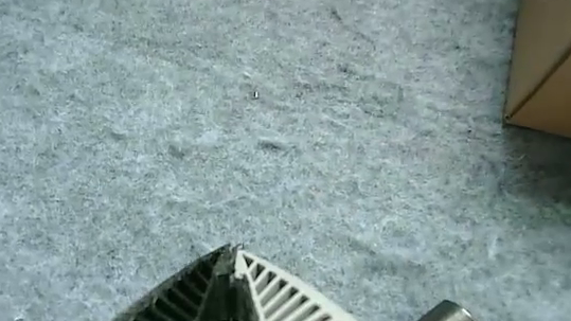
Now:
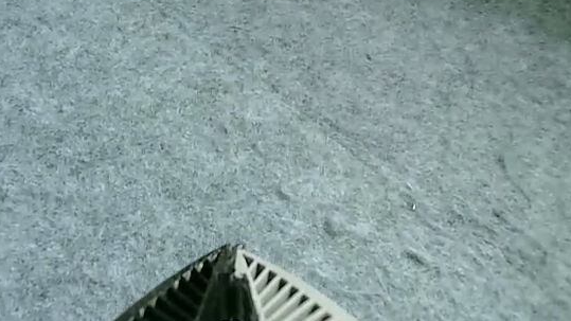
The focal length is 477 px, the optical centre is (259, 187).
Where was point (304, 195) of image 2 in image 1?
[140, 127]
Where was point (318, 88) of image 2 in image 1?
[124, 9]
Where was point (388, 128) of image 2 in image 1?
[209, 24]
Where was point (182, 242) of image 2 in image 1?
[23, 225]
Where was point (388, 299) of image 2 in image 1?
[253, 197]
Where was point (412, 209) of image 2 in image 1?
[255, 97]
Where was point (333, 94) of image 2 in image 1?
[142, 10]
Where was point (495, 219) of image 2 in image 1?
[342, 75]
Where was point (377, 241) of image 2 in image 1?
[228, 143]
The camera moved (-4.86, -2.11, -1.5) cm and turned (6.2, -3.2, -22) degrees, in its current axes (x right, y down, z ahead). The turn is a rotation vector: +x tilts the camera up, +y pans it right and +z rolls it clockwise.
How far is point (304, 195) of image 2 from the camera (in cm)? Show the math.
Match in image 1: (140, 127)
Lens distortion: small
Without the rotation = (140, 127) rotated by (-6.2, 3.2, 22) degrees = (189, 144)
Shift in x = 189 - 304 = -115 px
Pixels from centre = 189 - 259 = -70 px
Depth = (focal length × move right - pixels from centre × move ahead) / shift = (477 × (-4.86) - (-70) × (-1.5)) / (-115) = (-2318.22 - 105) / (-115) = -2423.22 / (-115) = 21.1 cm
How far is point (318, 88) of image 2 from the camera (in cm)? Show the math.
Match in image 1: (124, 9)
Lens distortion: small
Without the rotation = (124, 9) rotated by (-6.2, 3.2, 22) degrees = (219, 36)
Shift in x = 219 - 318 = -99 px
Pixels from centre = 219 - 259 = -40 px
Depth = (focal length × move right - pixels from centre × move ahead) / shift = (477 × (-4.86) - (-40) × (-1.5)) / (-99) = (-2318.22 - 60) / (-99) = -2378.22 / (-99) = 24.0 cm
